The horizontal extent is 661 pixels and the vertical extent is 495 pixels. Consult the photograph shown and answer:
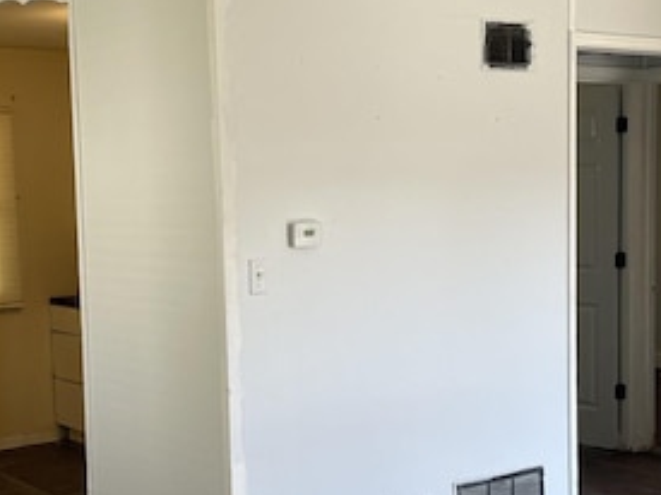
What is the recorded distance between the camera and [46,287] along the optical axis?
6811 millimetres

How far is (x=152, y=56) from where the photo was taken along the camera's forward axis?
3879 mm

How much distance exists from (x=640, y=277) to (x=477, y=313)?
2.33 metres

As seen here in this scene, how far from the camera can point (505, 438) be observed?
4.40 metres

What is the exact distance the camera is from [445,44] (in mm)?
4140

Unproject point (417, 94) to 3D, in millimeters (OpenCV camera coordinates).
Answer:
(299, -530, 4065)

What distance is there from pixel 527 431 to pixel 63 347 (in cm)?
319

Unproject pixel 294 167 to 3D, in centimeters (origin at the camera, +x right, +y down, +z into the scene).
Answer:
(-12, -26, 376)

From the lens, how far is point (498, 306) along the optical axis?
4356 millimetres

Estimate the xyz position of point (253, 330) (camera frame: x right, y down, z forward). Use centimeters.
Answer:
(-25, 27, 369)

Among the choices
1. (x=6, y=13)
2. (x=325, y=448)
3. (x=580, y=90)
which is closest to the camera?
(x=325, y=448)

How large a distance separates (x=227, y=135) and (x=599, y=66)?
2424 millimetres

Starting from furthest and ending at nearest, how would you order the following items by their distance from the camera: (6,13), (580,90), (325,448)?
(580,90), (6,13), (325,448)

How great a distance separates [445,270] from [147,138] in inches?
46.1

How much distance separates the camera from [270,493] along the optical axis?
3726 millimetres

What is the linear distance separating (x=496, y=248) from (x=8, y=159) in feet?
11.1

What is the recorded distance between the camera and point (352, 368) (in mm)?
3932

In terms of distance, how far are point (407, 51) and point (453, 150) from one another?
401 mm

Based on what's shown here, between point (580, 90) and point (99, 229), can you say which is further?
point (580, 90)

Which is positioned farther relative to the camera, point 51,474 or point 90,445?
point 51,474

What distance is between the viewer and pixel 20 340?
6663 mm

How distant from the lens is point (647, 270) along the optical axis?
6327mm

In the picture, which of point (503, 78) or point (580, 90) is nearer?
point (503, 78)
